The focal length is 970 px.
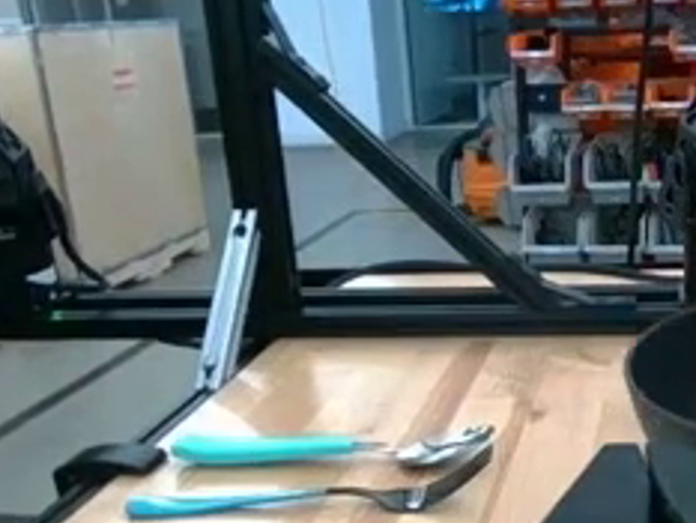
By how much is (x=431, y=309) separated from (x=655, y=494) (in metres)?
0.703

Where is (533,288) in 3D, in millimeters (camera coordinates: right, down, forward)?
(147, 21, 750)

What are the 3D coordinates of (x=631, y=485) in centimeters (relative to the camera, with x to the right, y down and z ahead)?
(2.6, 2.1, 8.6)

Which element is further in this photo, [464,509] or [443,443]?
[443,443]

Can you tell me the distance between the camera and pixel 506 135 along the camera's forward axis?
2718 millimetres

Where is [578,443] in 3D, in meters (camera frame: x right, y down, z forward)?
(0.136, 0.108, 0.552)

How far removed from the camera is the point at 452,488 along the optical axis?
1.698ft

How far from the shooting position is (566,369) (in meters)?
0.671

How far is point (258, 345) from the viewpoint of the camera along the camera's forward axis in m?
0.809

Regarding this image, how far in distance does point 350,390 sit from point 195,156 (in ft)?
13.045

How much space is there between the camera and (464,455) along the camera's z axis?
55.7cm

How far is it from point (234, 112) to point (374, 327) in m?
0.199

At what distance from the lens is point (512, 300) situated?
30.24 inches

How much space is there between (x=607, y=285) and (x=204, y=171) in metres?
3.941

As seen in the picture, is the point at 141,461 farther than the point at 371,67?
No

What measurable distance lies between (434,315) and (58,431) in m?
2.427

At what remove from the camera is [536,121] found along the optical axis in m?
2.598

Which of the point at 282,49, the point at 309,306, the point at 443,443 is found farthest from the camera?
the point at 309,306

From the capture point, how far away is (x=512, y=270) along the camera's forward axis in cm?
75.3

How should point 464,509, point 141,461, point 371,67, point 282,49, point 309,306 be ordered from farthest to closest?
point 371,67, point 309,306, point 282,49, point 141,461, point 464,509

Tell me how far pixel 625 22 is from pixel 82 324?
197.0 centimetres

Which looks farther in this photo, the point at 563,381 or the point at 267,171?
the point at 267,171

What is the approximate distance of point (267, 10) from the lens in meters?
0.767
